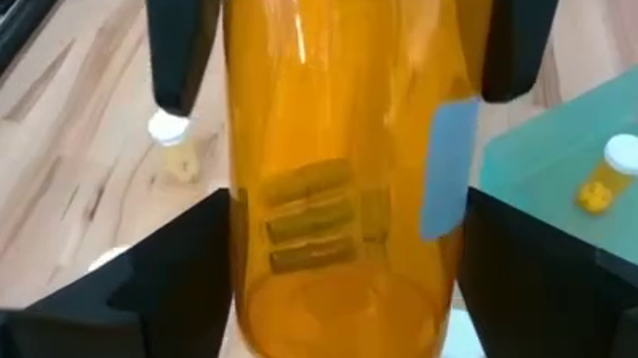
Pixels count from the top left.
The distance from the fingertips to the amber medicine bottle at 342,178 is 3.6 cm.
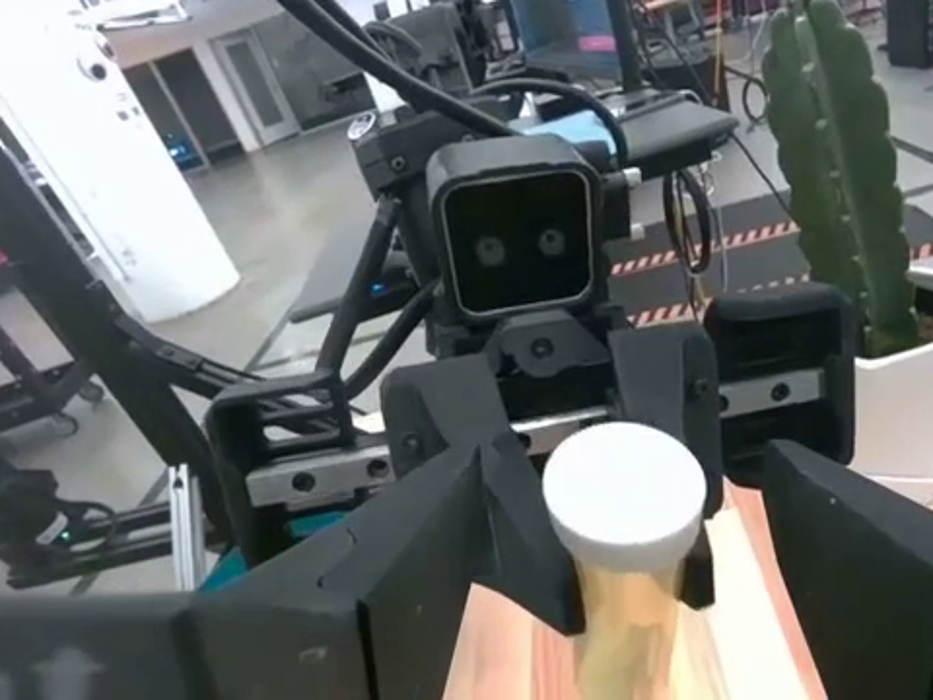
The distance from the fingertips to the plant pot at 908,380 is 38.6 cm.
